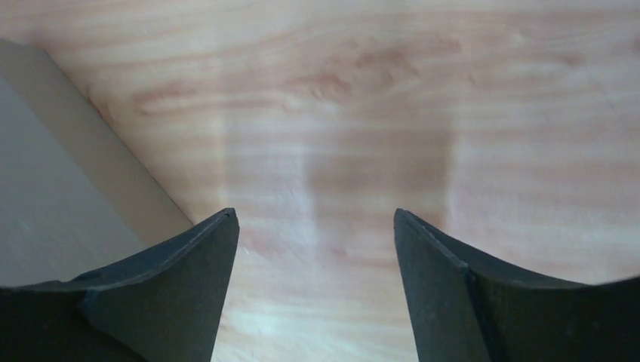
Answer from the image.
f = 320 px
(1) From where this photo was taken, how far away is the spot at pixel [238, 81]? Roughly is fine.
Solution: Relative to the camera, the spot at pixel [238, 81] sits at a depth of 20 centimetres.
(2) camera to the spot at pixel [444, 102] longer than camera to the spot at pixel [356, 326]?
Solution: nope
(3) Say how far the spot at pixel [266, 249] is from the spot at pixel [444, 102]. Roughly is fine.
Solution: The real-world distance between the spot at pixel [266, 249] and the spot at pixel [444, 102] is approximately 14 centimetres.
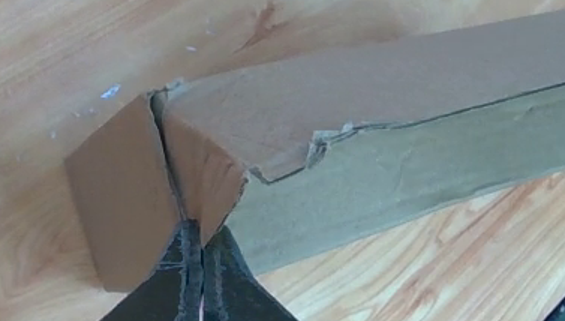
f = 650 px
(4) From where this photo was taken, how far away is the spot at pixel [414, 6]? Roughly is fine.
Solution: Relative to the camera, the spot at pixel [414, 6] sits at a depth of 32 centimetres.
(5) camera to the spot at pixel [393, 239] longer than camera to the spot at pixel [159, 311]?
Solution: yep
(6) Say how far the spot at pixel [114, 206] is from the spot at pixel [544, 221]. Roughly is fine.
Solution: The real-world distance between the spot at pixel [114, 206] and the spot at pixel [544, 221] is approximately 25 centimetres.
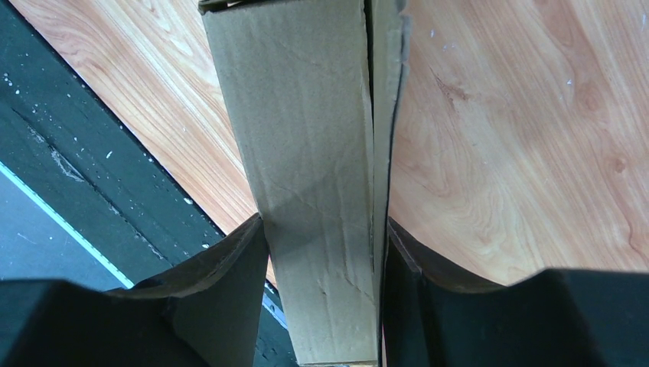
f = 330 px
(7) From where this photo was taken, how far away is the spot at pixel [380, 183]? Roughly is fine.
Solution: Relative to the camera, the spot at pixel [380, 183] sits at a depth of 12 centimetres.
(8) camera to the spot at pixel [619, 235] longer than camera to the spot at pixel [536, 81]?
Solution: yep
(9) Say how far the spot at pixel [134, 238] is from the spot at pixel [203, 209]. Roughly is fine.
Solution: The real-world distance between the spot at pixel [134, 238] and the spot at pixel [203, 209] is approximately 8 centimetres.
